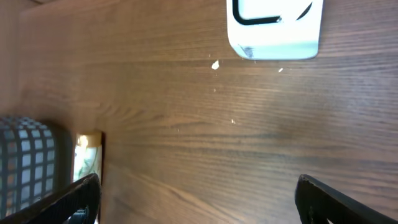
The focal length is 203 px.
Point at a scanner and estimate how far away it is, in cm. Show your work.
Location: (276, 28)
Edge pixels: (228, 29), (319, 29)
Apparent size = 319 − 228 = 91 px
Real size ≈ 8.7 cm
Distance from the camera = focal length × real size / apparent size = 203 × 8.7 / 91 = 19.4 cm
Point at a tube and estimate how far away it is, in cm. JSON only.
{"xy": [87, 158], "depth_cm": 38.8}
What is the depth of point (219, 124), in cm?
29.3
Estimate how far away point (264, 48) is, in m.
0.223
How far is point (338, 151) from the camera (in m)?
0.219
